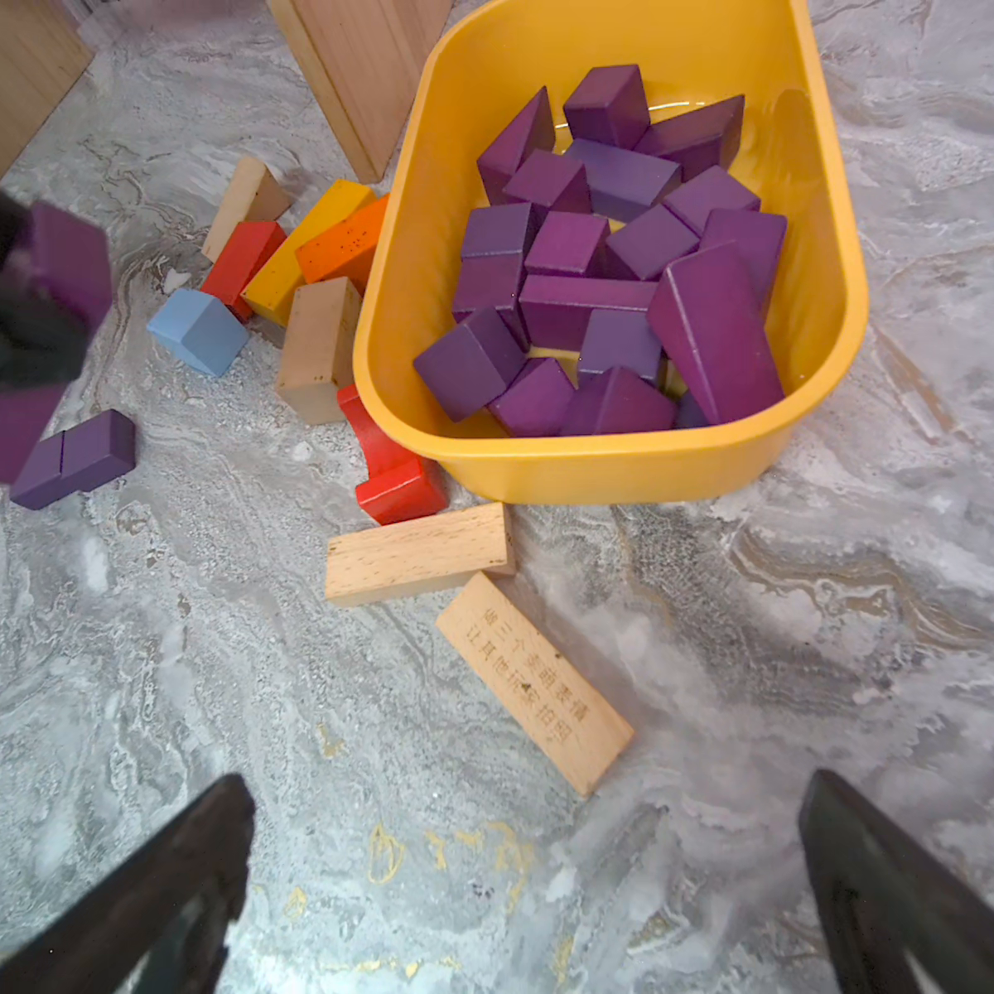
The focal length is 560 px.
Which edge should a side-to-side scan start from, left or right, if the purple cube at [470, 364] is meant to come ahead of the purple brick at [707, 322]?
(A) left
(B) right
(A) left
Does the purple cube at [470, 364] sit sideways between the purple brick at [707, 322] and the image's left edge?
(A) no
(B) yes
(B) yes
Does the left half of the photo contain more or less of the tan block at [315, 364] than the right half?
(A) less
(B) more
(B) more
